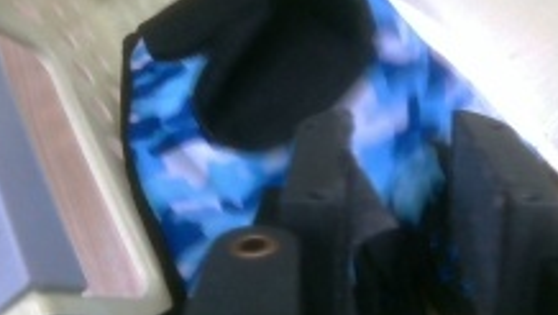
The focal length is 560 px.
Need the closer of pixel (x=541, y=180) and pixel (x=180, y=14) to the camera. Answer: Pixel (x=541, y=180) is closer.
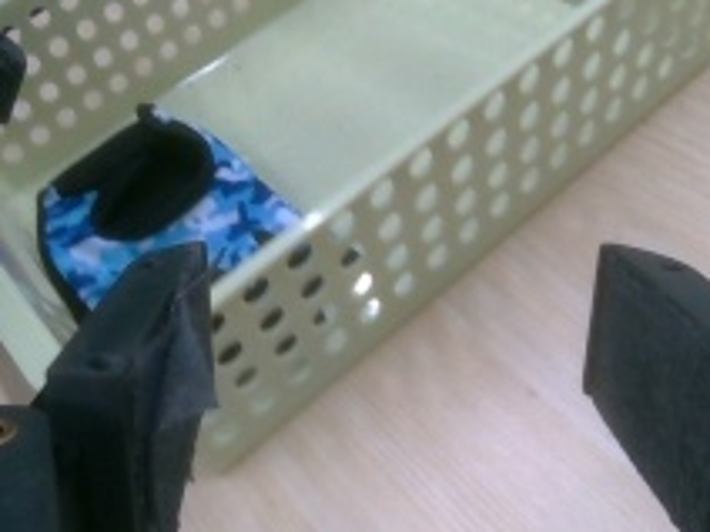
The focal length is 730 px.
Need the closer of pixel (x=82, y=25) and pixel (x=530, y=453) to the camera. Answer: Pixel (x=530, y=453) is closer.
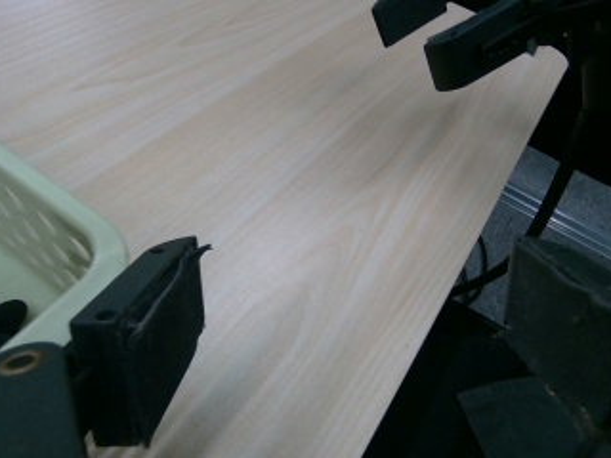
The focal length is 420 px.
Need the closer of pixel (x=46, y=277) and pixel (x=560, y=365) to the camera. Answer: Pixel (x=560, y=365) is closer.
